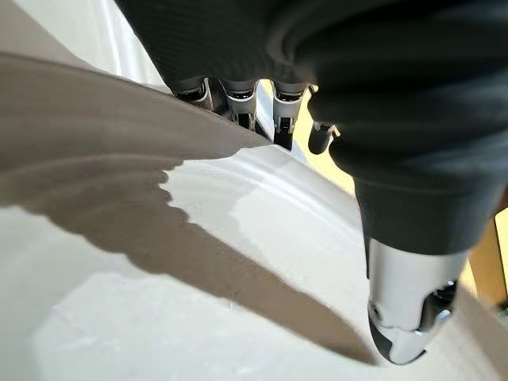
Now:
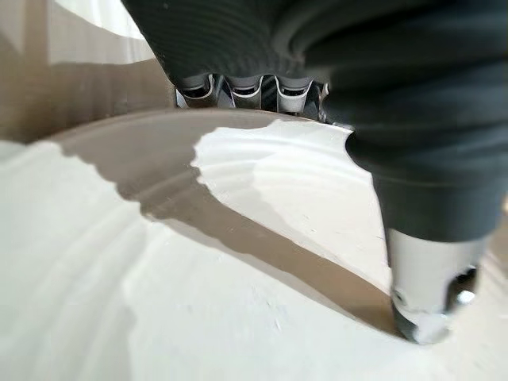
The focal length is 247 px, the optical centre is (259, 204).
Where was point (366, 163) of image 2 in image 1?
on the gripper
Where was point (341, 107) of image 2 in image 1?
on the gripper
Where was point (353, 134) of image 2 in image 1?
on the gripper
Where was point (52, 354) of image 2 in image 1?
out of view
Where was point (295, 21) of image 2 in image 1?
on the gripper
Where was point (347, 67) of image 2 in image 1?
on the gripper
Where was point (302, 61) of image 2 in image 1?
on the gripper
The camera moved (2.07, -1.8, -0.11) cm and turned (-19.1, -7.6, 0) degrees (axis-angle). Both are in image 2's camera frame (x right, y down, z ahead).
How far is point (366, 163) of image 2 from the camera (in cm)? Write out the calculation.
Same point in image 1: it moves with the camera, so can't triangulate
Depth ≈ 6.2 cm
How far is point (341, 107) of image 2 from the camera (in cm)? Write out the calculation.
Same point in image 1: it moves with the camera, so can't triangulate
Depth ≈ 6.0 cm
